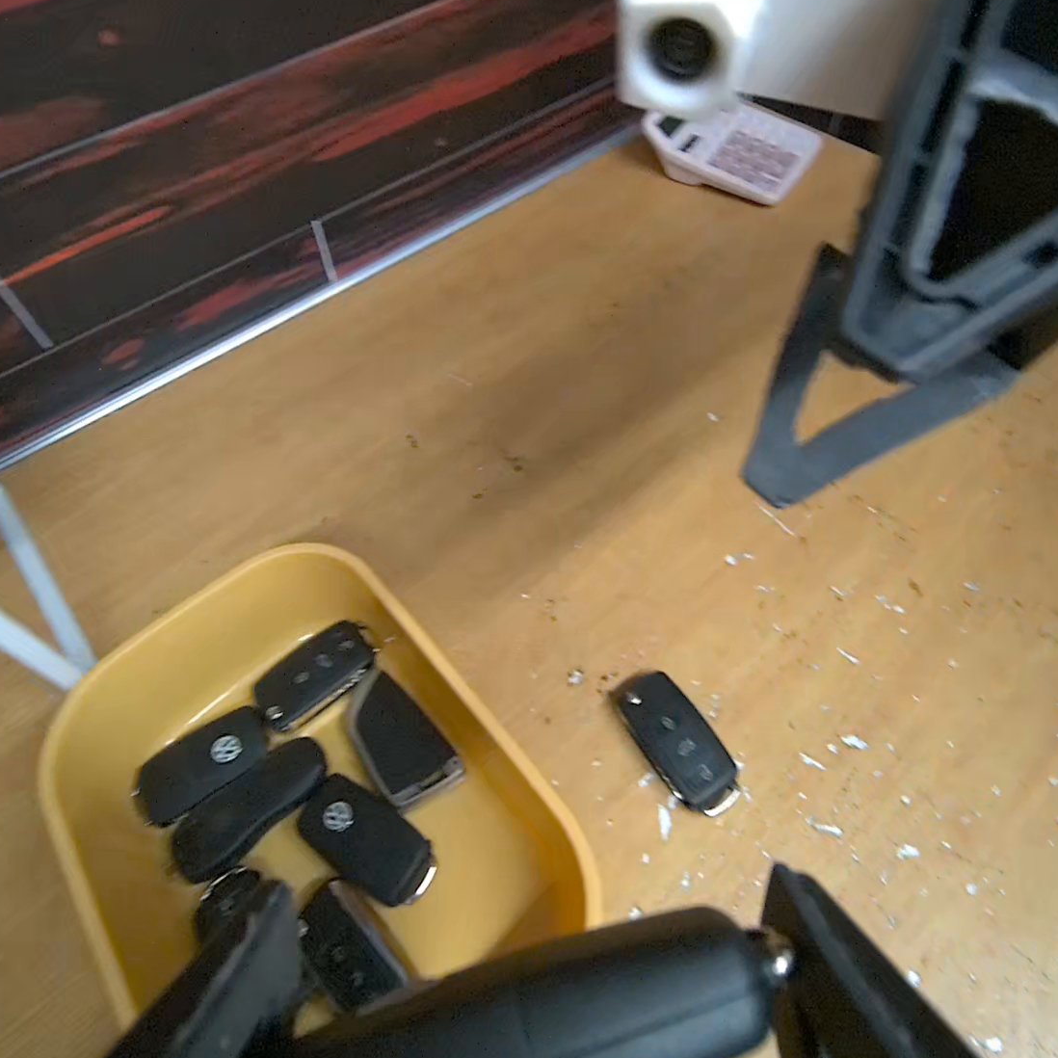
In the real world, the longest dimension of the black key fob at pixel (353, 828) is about three inches.
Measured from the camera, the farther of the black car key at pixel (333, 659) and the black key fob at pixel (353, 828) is the black car key.
